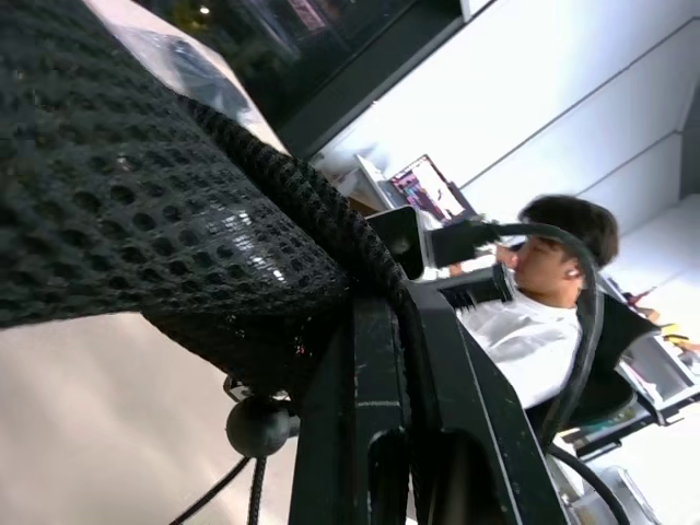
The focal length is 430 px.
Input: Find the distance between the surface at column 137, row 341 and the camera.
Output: It's 25.4 cm away.
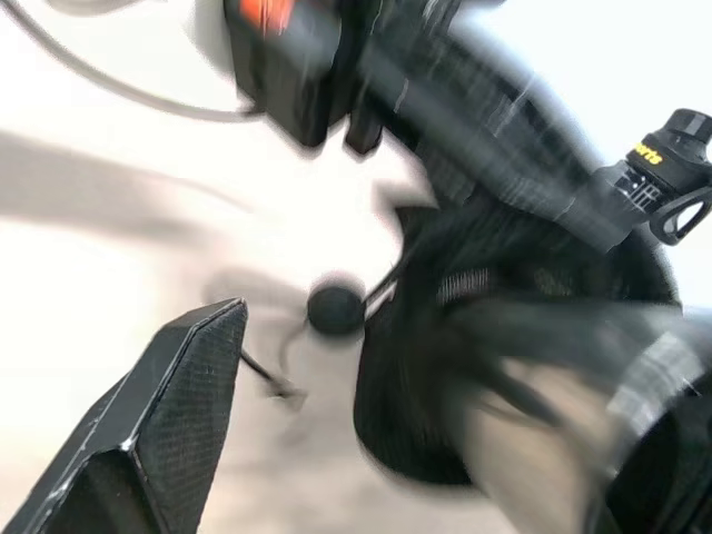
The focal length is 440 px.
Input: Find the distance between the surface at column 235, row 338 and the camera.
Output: It's 9.6 cm away.
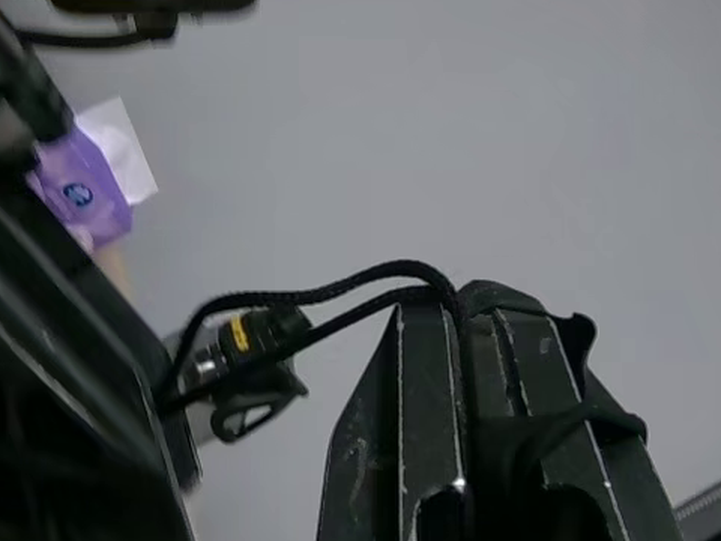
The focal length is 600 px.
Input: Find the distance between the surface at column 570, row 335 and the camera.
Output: It's 7.9 cm away.
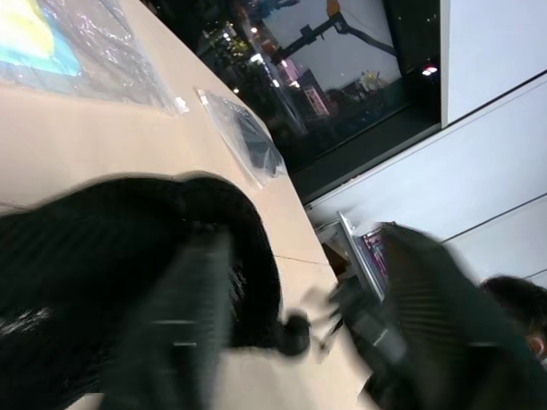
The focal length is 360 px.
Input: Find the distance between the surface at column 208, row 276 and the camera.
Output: It's 7.6 cm away.
